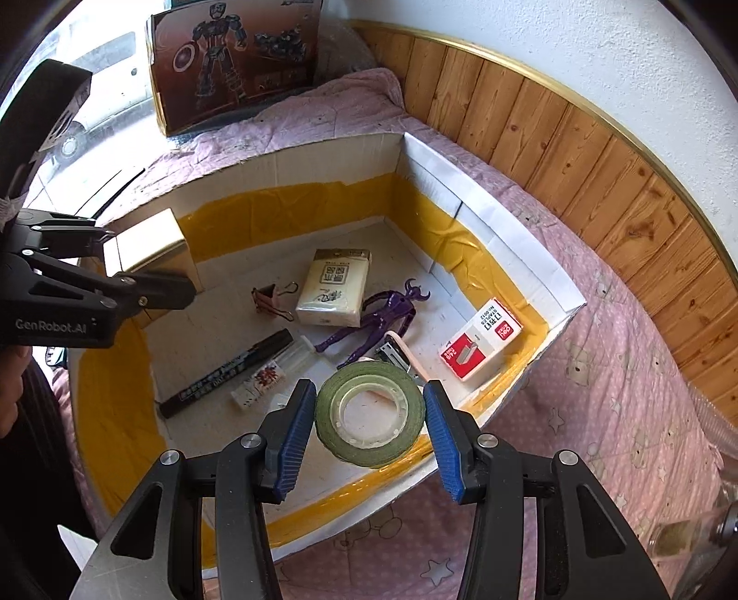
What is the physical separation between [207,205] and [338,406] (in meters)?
0.18

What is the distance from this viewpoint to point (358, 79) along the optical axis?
0.49 metres

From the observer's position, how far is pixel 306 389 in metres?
0.11

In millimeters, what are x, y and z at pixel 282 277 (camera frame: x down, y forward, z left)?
(-35, 271, 85)

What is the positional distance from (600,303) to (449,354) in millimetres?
305

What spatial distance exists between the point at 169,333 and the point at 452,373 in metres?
0.27

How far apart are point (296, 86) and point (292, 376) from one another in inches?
30.64

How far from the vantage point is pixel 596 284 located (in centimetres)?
34.9

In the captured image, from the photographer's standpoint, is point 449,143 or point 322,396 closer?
point 322,396

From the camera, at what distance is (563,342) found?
0.925 ft

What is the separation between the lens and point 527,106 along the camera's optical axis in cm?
34.7

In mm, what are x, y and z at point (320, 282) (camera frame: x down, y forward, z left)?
(-26, 241, 41)

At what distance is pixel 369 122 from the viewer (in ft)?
1.63

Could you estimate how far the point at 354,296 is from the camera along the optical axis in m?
0.23

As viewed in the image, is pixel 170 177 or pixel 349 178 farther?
pixel 170 177

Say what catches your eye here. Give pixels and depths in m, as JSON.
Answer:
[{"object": "box", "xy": [485, 208], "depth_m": 0.199}, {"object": "tape roll", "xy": [369, 413], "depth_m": 0.116}]

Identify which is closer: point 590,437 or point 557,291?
point 557,291

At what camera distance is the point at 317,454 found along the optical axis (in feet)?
0.64
